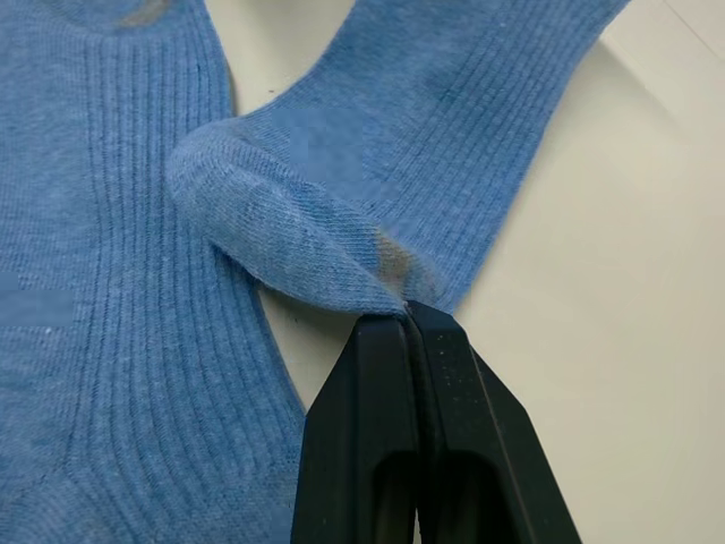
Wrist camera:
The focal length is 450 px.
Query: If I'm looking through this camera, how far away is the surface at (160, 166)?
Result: 4.5 inches.
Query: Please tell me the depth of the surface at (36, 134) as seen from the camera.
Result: 4.6 inches.
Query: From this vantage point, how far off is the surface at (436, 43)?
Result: 4.9 inches.
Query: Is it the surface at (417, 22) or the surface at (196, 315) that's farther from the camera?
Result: The surface at (417, 22).
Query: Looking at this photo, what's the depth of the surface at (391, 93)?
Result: 4.9 inches.
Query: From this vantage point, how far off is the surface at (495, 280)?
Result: 4.7 inches.
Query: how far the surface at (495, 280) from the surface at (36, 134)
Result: 5.1 inches.
